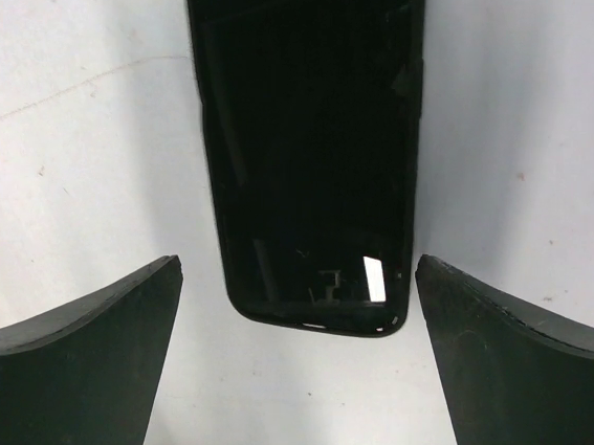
What's the camera's distance to point column 81, row 334?
A) 2.4 cm
B) 4.5 cm
C) 1.3 cm
D) 8.4 cm
D
For point column 80, row 240 and point column 375, row 48, whose distance to the camera is larger?
A) point column 375, row 48
B) point column 80, row 240
B
Find the distance between point column 42, row 382 and the camera.
A) 1.7 cm
B) 7.2 cm
C) 3.5 cm
D) 0.8 cm
B
Could you figure out which of point column 94, row 343 and point column 184, row 360 is farther away?
A) point column 94, row 343
B) point column 184, row 360
B
From this vantage point, how far off is point column 123, row 342?
A) 10.3 cm
B) 4.9 cm
A
